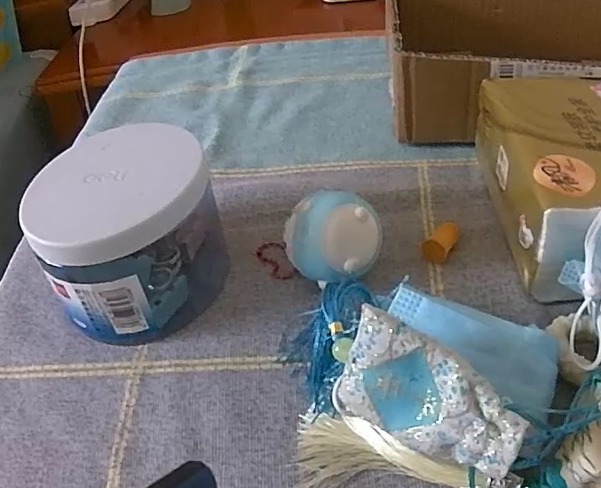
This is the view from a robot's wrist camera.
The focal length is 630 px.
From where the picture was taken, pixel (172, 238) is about 284mm away.
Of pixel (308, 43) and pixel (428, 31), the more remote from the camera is pixel (308, 43).
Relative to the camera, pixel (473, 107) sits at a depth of 376mm.
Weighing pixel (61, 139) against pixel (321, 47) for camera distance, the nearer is pixel (321, 47).
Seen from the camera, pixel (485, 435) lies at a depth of 200mm.
